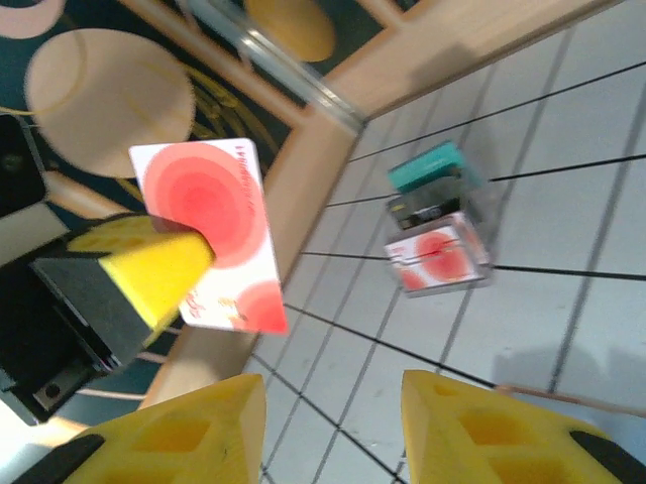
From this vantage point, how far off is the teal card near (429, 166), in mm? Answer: About 399mm.
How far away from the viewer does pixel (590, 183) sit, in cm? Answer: That's 32.1cm.
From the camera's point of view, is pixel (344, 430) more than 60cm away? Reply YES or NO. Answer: NO.
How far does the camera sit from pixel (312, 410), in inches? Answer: 18.7in, roughly.
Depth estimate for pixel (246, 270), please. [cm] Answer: Estimated at 16.4cm.
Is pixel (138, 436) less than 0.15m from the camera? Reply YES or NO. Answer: YES.
